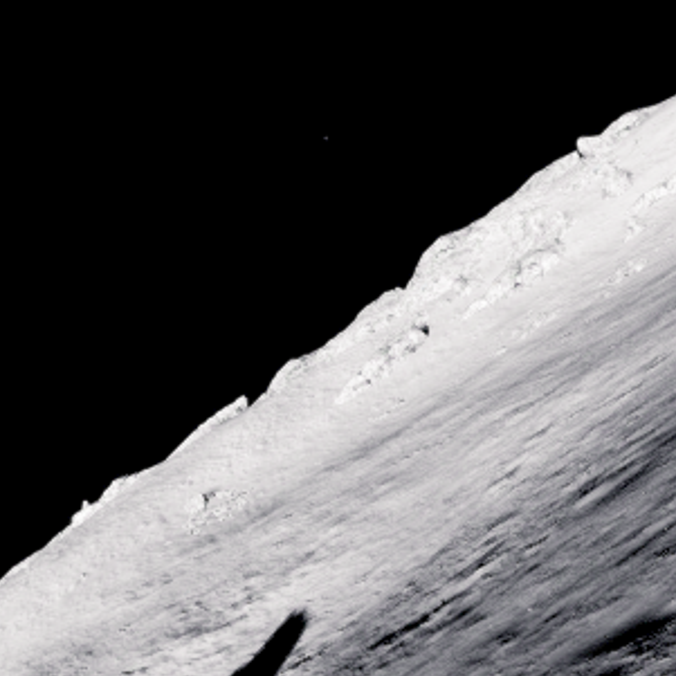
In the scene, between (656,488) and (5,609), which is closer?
(656,488)

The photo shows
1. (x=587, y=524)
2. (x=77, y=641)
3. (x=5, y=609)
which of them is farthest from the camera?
(x=5, y=609)

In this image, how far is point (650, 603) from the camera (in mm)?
7310

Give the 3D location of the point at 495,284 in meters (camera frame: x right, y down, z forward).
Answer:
(15.83, -5.00, 74.30)

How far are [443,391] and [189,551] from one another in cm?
2564

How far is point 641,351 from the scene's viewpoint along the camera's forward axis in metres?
29.3

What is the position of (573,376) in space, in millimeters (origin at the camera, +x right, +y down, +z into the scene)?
(11417, 2061, 35249)

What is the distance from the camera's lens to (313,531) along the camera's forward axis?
140 feet

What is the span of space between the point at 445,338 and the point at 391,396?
9.03 meters

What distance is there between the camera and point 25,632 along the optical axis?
205ft

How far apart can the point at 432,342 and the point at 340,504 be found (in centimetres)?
3370

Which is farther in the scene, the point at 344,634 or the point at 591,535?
the point at 344,634

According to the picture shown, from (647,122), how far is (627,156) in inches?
225

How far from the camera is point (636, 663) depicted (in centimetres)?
616

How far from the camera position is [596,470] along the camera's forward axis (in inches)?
700

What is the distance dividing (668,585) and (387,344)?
72.7 m

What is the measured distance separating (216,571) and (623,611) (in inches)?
1699

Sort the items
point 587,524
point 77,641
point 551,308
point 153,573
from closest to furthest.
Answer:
point 587,524 < point 77,641 < point 153,573 < point 551,308

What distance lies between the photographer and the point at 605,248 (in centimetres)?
6702

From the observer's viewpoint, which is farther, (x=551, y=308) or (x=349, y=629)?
(x=551, y=308)

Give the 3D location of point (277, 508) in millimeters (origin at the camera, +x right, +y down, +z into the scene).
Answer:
(-4901, 13891, 56194)

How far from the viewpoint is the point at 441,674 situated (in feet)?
36.0

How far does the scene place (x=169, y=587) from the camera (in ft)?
167
